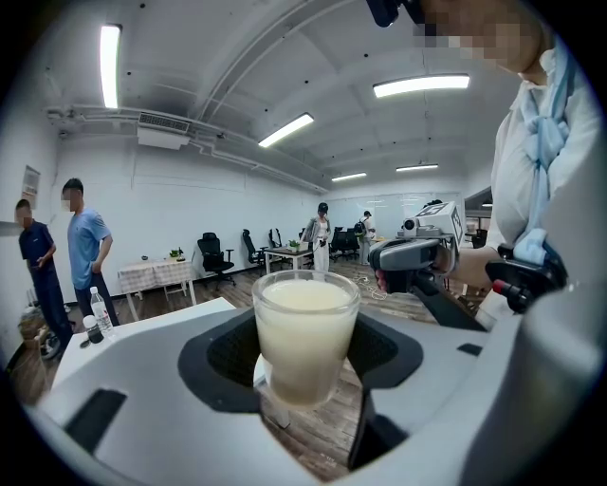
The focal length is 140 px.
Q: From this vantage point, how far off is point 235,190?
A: 331.5 centimeters
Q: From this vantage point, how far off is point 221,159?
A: 292.9 centimeters
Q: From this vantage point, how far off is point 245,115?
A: 233.4 centimeters
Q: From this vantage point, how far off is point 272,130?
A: 292.2 centimeters
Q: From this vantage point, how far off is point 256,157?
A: 344.5 centimeters
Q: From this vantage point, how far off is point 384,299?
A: 206.4 centimeters
